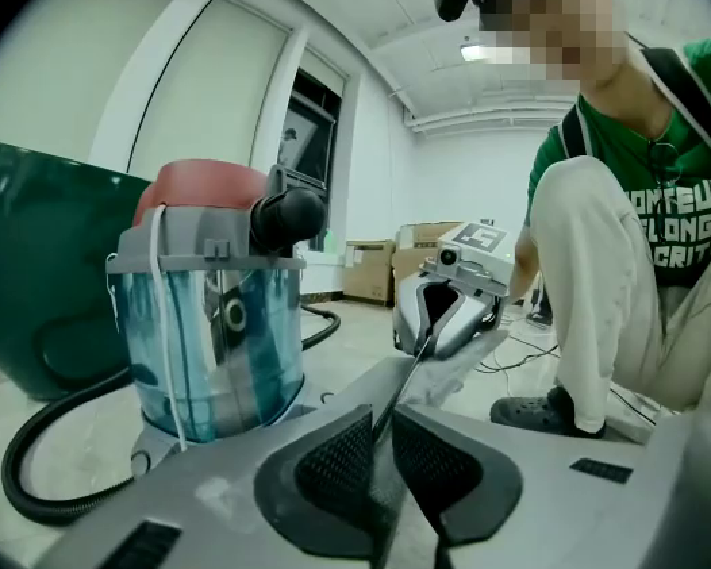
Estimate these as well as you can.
What's the straight distance from point (449, 195) over to point (330, 356)? Give it in feet. Answer in JSON.
Answer: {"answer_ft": 9.5}
what depth is the vacuum at (211, 325) at
Give it in feet. Answer in JSON.
Answer: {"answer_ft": 0.7}
